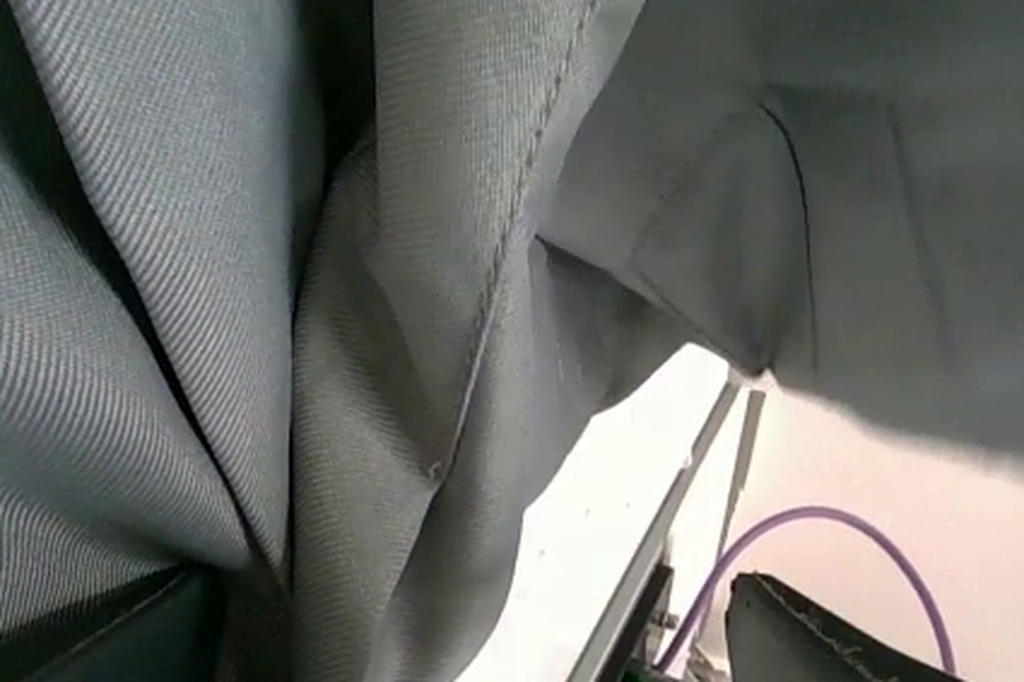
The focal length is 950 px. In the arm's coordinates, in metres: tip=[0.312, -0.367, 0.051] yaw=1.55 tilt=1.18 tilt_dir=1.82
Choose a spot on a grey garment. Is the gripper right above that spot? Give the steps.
Grey garment: at (936, 160)
Where the gripper would land: (456, 588)
Offset right in the picture ~ 0.062 m
Offset up in the picture ~ 0.055 m
Picture right, in the arm's axes = (cos(yaw), sin(yaw)) = (cos(1.55), sin(1.55)) = (0.021, 1.000)
Picture up, in the arm's axes = (-sin(yaw), cos(yaw)) = (-1.000, 0.021)
Move = offset right * picture right + offset up * picture up = 0.062 * (0.021, 1.000) + 0.055 * (-1.000, 0.021) = (-0.054, 0.063) m
Goal = tip + move = (0.312, -0.367) + (-0.054, 0.063) = (0.258, -0.304) m
Length of the move = sqrt((-0.054)**2 + 0.063**2) = 0.083 m
Lined up (within 0.02 m)? 0.083 >= 0.02, so no
